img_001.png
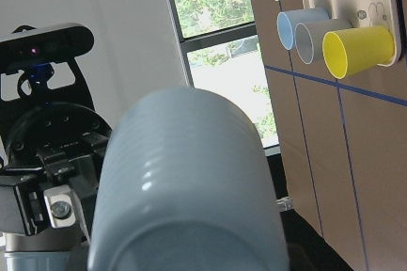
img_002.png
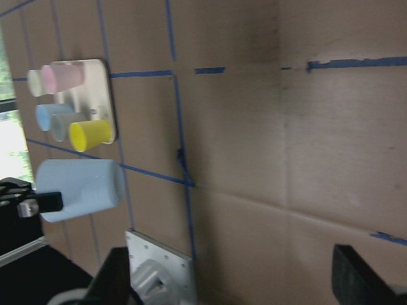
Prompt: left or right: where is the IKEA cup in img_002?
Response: left

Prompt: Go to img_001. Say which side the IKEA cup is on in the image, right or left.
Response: right

